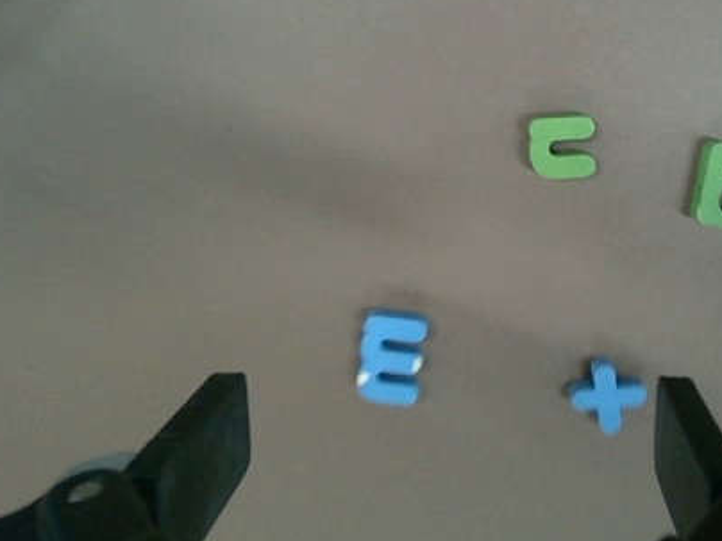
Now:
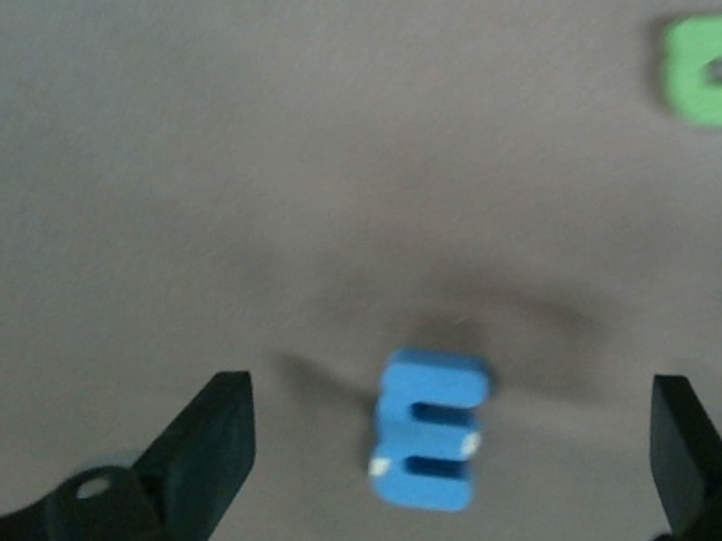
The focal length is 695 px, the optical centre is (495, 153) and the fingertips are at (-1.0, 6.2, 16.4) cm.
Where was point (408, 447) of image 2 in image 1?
[379, 367]
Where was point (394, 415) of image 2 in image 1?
[370, 347]
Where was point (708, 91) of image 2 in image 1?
[553, 158]
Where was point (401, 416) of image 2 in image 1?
[375, 348]
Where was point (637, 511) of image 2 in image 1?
[520, 407]
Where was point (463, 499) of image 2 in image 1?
[414, 397]
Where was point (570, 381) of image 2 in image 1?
[479, 327]
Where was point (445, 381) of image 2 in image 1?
[402, 327]
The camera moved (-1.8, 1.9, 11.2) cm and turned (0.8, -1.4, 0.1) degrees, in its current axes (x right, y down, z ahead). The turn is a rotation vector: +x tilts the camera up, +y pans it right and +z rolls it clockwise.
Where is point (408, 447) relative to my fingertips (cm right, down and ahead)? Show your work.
Same point in image 1: (379, 367)
Lens distortion: small
Without the rotation = (379, 367) rotated by (-0.8, 1.4, -0.1) degrees = (396, 377)
Disparity in y = 377 − 447 = -70 px
Pixels from centre = 377 − 153 = 224 px
Depth = (focal length × move down − pixels from centre × move ahead) / disparity = (695 × 1.9 − 224 × 11.2) / (-70) = (1320.5 − 2508.8) / (-70) = -1188.3 / (-70) = 17.0 cm
Right of the camera = (x − centre x) × depth / focal length = (408 − 495) × 17.0 / 695 = -2.1 cm
Down from the camera = (y − centre y) × depth / focal length = (447 − 153) × 17.0 / 695 = 7.2 cm
From the fingertips = (right, down, depth) − fingertips = (-2.1, 7.2, 17.0) − (-1.0, 6.2, 16.4) = (-1.1, 1.0, 0.6) cm
Would the fingertips close on that exact spot? maybe
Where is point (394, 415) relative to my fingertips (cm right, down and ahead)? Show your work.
Same point in image 1: (370, 347)
Lens distortion: small
Without the rotation = (370, 347) rotated by (-0.8, 1.4, -0.1) degrees = (387, 357)
Disparity in y = 357 − 415 = -58 px
Pixels from centre = 357 − 153 = 204 px
Depth = (focal length × move down − pixels from centre × move ahead) / disparity = (695 × 1.9 − 204 × 11.2) / (-58) = (1320.5 − 2284.8) / (-58) = -964.3 / (-58) = 16.6 cm
Right of the camera = (x − centre x) × depth / focal length = (394 − 495) × 16.6 / 695 = -2.4 cm
Down from the camera = (y − centre y) × depth / focal length = (415 − 153) × 16.6 / 695 = 6.3 cm
From the fingertips = (right, down, depth) − fingertips = (-2.4, 6.3, 16.6) − (-1.0, 6.2, 16.4) = (-1.4, 0.1, 0.2) cm
Would the fingertips close on that exact spot? yes
